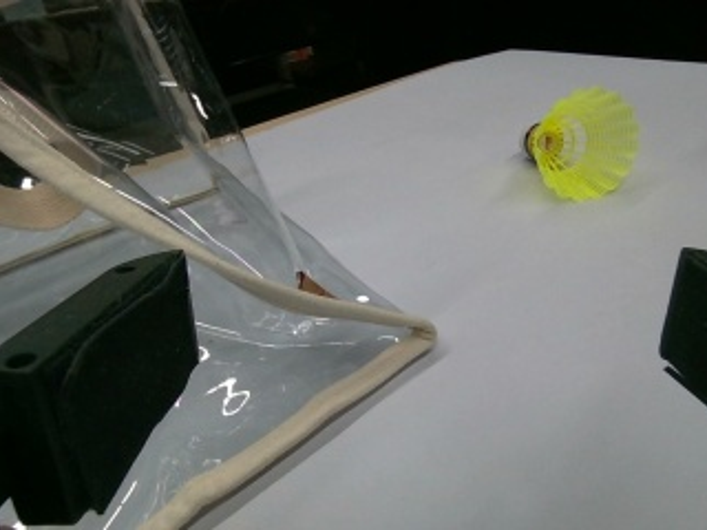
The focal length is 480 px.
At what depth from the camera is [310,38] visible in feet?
3.997

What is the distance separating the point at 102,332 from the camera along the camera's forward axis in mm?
70

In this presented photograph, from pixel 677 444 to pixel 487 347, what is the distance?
0.072 meters

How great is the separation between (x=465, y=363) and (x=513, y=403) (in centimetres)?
2.6

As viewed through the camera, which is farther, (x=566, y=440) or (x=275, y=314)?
(x=275, y=314)

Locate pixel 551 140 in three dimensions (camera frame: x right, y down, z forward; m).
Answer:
(0.123, -0.078, 0.288)

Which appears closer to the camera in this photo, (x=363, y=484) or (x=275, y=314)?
(x=363, y=484)

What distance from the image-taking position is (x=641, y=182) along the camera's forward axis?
0.289m

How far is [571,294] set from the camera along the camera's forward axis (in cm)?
21.1

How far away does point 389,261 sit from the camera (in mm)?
256

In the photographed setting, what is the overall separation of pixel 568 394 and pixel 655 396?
0.029 m

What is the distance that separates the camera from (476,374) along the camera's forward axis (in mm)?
182

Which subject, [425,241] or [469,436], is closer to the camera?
[469,436]

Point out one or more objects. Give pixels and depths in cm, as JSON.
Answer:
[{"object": "shuttlecock", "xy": [588, 144], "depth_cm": 28.3}, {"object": "bag", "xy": [93, 252], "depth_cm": 30.2}]

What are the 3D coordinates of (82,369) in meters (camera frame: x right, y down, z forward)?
(-0.035, 0.014, 0.066)

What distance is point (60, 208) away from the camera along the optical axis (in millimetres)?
239

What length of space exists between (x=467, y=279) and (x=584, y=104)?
13.9cm

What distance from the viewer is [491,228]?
26.8 cm
